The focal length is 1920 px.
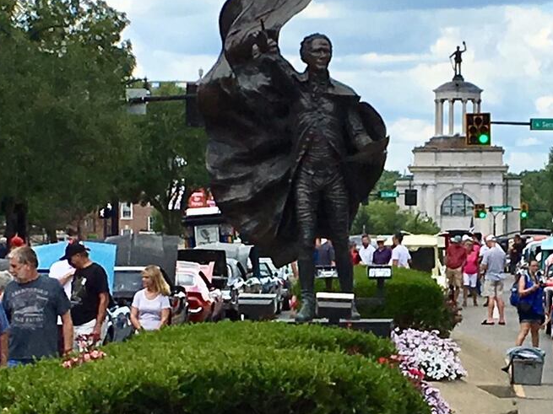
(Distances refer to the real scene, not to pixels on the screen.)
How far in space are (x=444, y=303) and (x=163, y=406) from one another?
651 inches

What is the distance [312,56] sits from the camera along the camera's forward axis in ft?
56.3

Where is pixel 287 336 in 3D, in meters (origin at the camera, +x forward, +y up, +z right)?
(11.46, -0.77, 0.06)

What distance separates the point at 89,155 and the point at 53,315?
170 ft

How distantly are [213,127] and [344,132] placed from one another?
4.09 feet

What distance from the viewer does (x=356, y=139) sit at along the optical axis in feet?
57.0

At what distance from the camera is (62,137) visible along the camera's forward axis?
6517 cm

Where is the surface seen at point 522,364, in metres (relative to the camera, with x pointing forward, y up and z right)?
(23.89, -1.97, 3.07)

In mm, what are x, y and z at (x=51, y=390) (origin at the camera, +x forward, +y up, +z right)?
(8109, -773, -943)

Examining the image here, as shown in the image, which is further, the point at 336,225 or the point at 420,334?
the point at 420,334

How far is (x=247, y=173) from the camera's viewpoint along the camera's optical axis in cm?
1786

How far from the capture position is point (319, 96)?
682 inches

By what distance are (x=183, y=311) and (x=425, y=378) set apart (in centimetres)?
781

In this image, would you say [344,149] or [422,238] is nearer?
[344,149]

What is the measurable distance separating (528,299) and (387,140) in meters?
10.6

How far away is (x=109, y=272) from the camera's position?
26623 millimetres

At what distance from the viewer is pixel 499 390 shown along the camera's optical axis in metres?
22.4

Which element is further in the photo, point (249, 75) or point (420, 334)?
point (420, 334)

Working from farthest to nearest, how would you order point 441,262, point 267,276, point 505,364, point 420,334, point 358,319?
point 441,262
point 267,276
point 505,364
point 420,334
point 358,319

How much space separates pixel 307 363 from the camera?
27.1ft

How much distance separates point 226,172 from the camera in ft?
58.5

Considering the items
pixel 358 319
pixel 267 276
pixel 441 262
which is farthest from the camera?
pixel 441 262

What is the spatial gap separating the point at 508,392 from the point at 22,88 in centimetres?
4140
